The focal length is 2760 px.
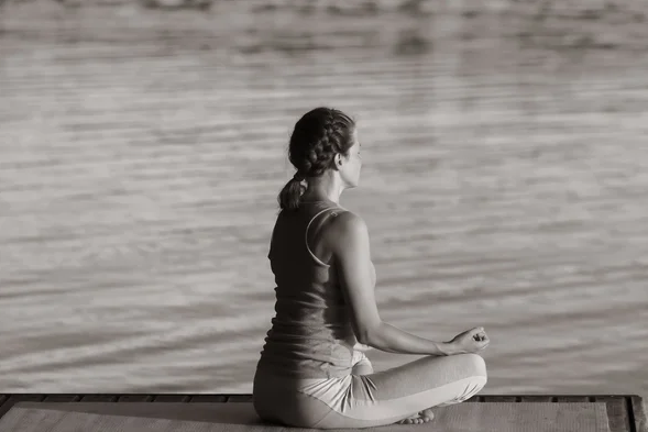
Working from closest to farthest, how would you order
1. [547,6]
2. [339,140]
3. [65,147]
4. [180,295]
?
[339,140] → [180,295] → [65,147] → [547,6]

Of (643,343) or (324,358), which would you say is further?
(643,343)

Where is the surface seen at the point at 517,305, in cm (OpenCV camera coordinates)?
(83, 38, 1188)

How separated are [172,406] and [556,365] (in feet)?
9.53

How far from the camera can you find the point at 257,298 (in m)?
12.3

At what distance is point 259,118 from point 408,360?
14.4m

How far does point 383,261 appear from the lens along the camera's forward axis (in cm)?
1367

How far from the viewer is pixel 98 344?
10.8 metres

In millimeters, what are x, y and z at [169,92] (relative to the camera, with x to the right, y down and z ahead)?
(-1572, -1257, 28196)

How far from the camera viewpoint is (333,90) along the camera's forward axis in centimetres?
2721

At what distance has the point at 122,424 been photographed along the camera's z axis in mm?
7110

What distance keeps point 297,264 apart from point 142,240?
27.5ft

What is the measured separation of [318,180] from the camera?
6.72m

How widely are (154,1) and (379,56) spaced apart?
1798cm

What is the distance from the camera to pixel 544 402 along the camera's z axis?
23.8ft

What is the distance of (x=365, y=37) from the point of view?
1597 inches

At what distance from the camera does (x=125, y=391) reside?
9529 mm

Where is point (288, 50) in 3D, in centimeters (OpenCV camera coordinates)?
(-47, -222, 3686)

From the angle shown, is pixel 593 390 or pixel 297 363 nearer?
pixel 297 363

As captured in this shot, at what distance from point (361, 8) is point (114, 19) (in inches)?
244

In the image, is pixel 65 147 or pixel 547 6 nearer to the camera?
pixel 65 147

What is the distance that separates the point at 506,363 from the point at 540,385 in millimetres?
598

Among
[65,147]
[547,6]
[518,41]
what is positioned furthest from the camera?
[547,6]
